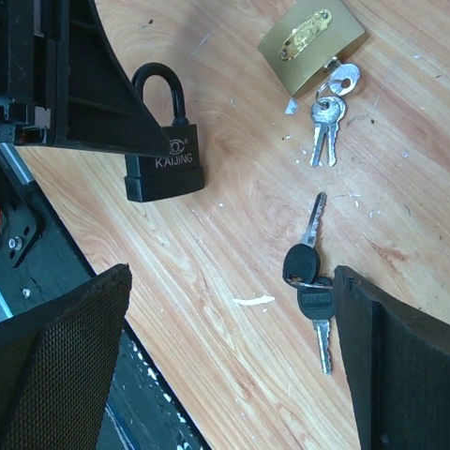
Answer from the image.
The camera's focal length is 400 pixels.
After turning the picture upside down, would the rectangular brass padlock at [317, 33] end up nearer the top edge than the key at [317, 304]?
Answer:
no
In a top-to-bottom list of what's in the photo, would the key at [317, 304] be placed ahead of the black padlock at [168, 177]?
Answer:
no
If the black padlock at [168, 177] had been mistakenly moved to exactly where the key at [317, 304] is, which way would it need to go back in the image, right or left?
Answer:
left
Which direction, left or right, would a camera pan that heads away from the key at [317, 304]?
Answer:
left
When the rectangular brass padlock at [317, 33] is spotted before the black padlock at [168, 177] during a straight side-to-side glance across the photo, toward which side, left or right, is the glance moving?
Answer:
left
